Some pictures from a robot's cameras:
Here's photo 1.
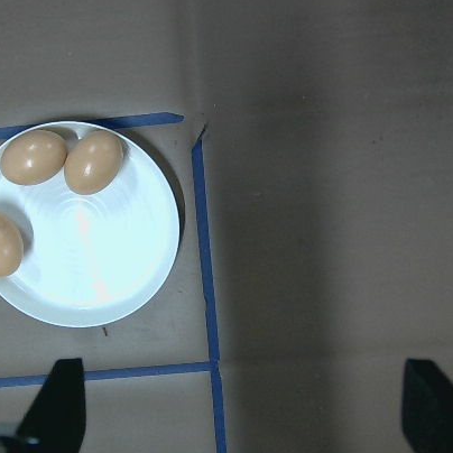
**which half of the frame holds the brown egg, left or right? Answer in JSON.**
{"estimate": "left"}

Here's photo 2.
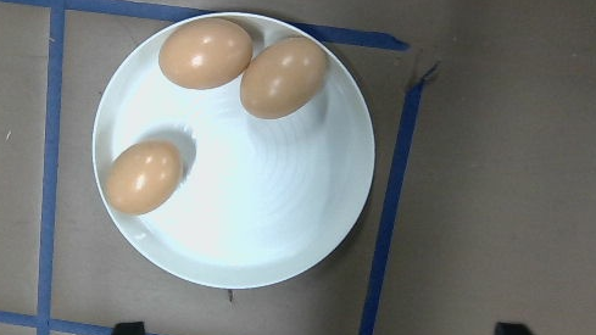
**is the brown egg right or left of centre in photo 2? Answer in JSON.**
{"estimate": "left"}

